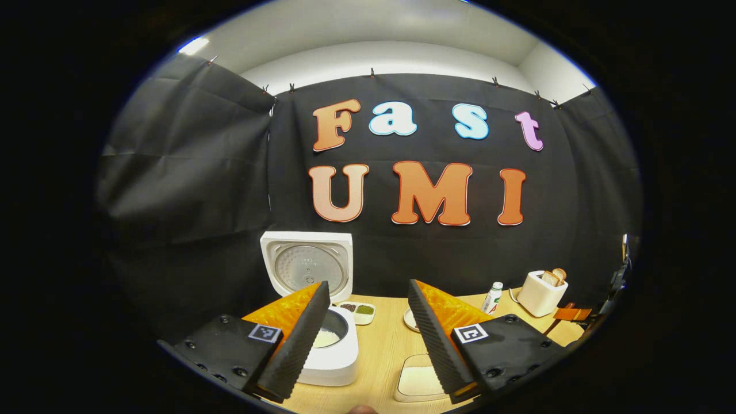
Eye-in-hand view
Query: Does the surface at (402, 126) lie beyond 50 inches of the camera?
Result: nope
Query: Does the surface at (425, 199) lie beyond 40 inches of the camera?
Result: nope
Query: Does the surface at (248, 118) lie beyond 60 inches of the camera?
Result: nope
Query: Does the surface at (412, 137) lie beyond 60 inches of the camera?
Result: nope
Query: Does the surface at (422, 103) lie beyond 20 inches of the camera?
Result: yep
